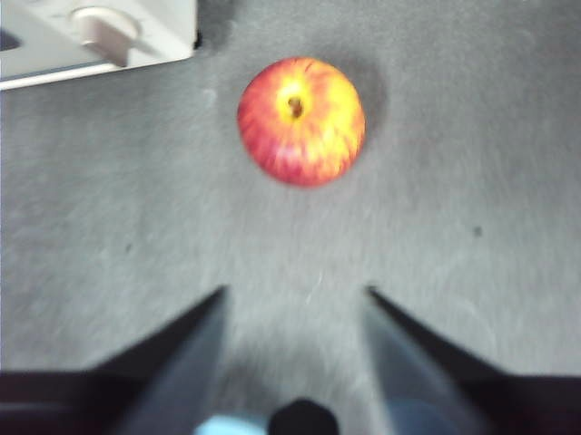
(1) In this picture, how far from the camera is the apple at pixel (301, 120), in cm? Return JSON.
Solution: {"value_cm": 22.5}
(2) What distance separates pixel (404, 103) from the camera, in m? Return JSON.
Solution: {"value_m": 0.273}
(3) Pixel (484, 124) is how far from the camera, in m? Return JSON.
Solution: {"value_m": 0.259}
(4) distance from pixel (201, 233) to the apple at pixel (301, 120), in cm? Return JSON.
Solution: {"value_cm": 12.4}
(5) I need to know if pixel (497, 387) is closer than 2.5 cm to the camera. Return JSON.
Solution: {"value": false}
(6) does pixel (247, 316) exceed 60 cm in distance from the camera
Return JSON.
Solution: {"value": false}
